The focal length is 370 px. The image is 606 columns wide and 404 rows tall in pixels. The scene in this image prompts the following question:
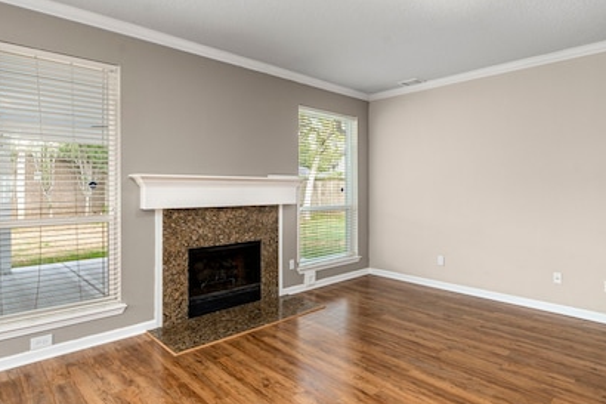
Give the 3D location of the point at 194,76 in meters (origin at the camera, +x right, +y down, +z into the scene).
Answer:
(-1.09, -1.29, 3.71)

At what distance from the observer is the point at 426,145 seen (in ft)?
16.2

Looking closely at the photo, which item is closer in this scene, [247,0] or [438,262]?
[247,0]

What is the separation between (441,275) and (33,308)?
4366 mm

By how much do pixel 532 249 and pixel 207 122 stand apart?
3.82 metres

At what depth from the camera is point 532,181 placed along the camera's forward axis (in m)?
4.03

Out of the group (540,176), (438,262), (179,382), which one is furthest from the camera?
(438,262)

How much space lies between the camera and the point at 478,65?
418 cm

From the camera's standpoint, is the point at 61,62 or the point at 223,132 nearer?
the point at 61,62

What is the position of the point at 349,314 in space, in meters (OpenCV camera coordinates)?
(0.50, 1.17, 3.94)

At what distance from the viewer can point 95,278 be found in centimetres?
328

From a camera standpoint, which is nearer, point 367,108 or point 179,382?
point 179,382

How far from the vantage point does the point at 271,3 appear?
2.82 m

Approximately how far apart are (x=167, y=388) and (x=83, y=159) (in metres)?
1.95

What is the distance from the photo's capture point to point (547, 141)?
3896mm

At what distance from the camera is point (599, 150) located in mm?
3567

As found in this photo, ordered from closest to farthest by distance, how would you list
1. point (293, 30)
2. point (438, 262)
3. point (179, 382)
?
point (179, 382), point (293, 30), point (438, 262)

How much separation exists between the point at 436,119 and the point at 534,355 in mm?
2987

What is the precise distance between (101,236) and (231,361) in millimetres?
1562

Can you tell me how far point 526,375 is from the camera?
8.77 ft

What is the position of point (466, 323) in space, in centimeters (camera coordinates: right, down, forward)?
(163, 119, 367)

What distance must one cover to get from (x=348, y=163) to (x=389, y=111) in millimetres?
978

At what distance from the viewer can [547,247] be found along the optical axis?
13.0 feet
